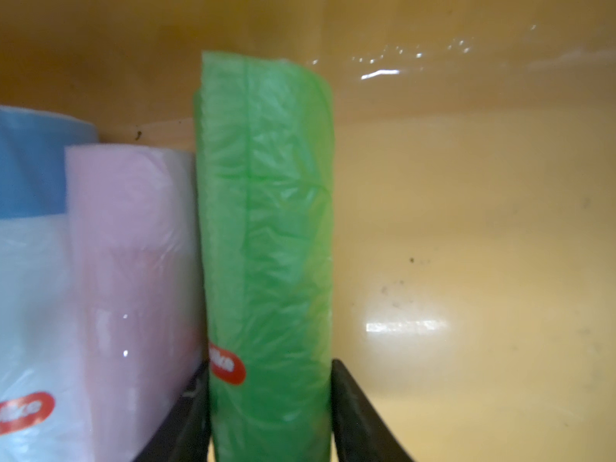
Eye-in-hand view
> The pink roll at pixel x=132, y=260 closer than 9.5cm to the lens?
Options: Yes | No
Yes
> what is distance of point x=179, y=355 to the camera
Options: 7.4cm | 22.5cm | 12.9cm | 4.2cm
7.4cm
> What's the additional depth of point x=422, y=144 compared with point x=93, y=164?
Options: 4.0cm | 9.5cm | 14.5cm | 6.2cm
4.0cm
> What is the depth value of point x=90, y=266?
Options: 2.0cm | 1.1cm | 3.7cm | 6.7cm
6.7cm
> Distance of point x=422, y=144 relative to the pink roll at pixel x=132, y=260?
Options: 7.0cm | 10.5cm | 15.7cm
10.5cm
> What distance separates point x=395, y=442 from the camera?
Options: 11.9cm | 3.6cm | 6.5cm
6.5cm
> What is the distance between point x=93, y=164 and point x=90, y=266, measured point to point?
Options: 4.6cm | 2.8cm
2.8cm
